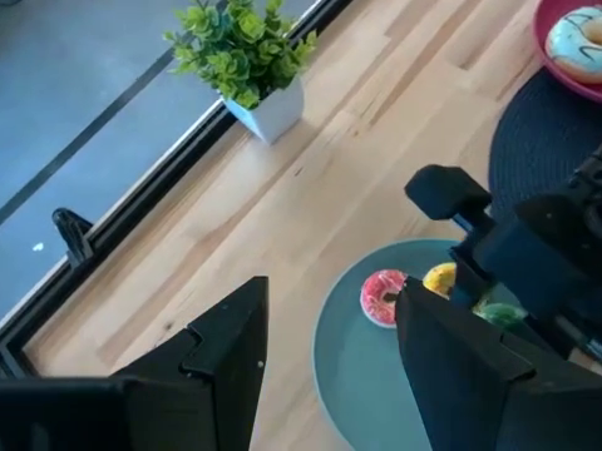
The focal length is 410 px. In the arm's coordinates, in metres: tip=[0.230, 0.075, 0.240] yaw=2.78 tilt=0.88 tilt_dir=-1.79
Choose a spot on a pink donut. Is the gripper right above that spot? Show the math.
Pink donut: pixel (383, 283)
Where the gripper would land: (369, 404)
Offset right in the image ≈ 0.019 m
Offset up in the image ≈ 0.093 m
Image right, in the arm's axes = (cos(yaw), sin(yaw)) = (cos(2.78), sin(2.78)) = (-0.935, 0.354)
Image up, in the arm's axes = (-sin(yaw), cos(yaw)) = (-0.354, -0.935)
Move = offset right * image right + offset up * image up = 0.019 * (-0.935, 0.354) + 0.093 * (-0.354, -0.935) = (-0.051, -0.080) m
New position = tip + move = (0.230, 0.075) + (-0.051, -0.080) = (0.179, -0.005) m
Length of the move = sqrt((-0.051)^2 + (-0.080)^2) = 0.095 m
Lined up (within 0.02 m)? 0.095 >= 0.02, so no
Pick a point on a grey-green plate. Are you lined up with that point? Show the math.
Grey-green plate: pixel (361, 380)
Where the gripper would land: (369, 404)
Offset right in the image ≈ -0.005 m
Offset up in the image ≈ 0.018 m
Image right, in the arm's axes = (cos(yaw), sin(yaw)) = (cos(2.78), sin(2.78)) = (-0.935, 0.354)
Image up, in the arm's axes = (-sin(yaw), cos(yaw)) = (-0.354, -0.935)
Move = offset right * image right + offset up * image up = -0.005 * (-0.935, 0.354) + 0.018 * (-0.354, -0.935) = (-0.002, -0.019) m
New position = tip + move = (0.230, 0.075) + (-0.002, -0.019) = (0.228, 0.056) m
Length of the move = sqrt((-0.002)^2 + (-0.019)^2) = 0.019 m
Lined up (within 0.02 m)? 0.019 < 0.02, so yes
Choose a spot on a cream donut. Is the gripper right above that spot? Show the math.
Cream donut: pixel (601, 36)
Where the gripper would land: (369, 404)
Offset right in the image ≈ 0.249 m
Offset up in the image ≈ 0.313 m
Image right, in the arm's axes = (cos(yaw), sin(yaw)) = (cos(2.78), sin(2.78)) = (-0.935, 0.354)
Image up, in the arm's axes = (-sin(yaw), cos(yaw)) = (-0.354, -0.935)
Move = offset right * image right + offset up * image up = 0.249 * (-0.935, 0.354) + 0.313 * (-0.354, -0.935) = (-0.344, -0.205) m
New position = tip + move = (0.230, 0.075) + (-0.344, -0.205) = (-0.114, -0.130) m
Length of the move = sqrt((-0.344)^2 + (-0.205)^2) = 0.400 m
Lined up (within 0.02 m)? 0.400 >= 0.02, so no
